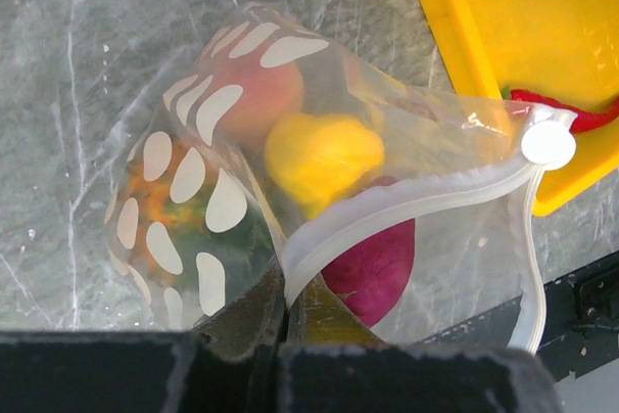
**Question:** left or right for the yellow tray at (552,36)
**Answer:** right

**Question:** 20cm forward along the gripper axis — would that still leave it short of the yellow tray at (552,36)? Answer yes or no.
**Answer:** Yes.

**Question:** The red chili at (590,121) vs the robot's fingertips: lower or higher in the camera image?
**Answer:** Higher.

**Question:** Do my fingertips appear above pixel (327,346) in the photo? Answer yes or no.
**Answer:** Yes.

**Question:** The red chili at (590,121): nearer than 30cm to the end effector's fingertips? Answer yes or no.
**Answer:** No.

